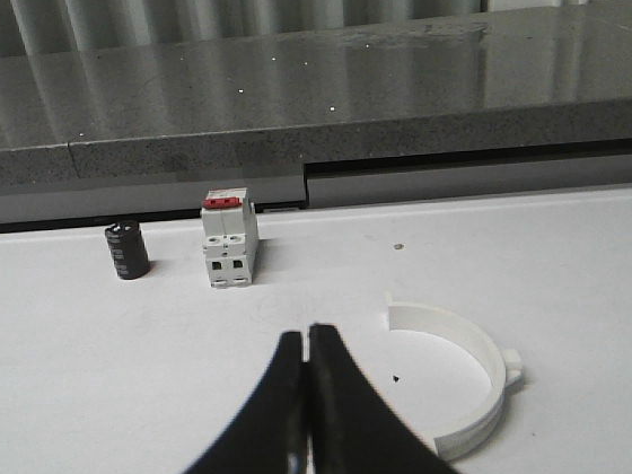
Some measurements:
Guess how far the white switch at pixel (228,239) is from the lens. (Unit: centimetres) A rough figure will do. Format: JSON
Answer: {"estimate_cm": 46}
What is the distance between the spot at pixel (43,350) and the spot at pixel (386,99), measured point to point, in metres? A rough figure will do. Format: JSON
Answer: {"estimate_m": 0.40}
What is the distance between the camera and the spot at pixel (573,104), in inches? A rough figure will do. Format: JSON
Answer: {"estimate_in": 20}
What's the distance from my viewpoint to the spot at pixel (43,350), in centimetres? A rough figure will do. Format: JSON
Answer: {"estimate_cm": 42}
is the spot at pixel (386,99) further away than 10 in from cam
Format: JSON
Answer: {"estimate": true}
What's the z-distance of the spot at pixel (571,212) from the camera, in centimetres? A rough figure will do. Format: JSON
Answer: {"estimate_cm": 54}
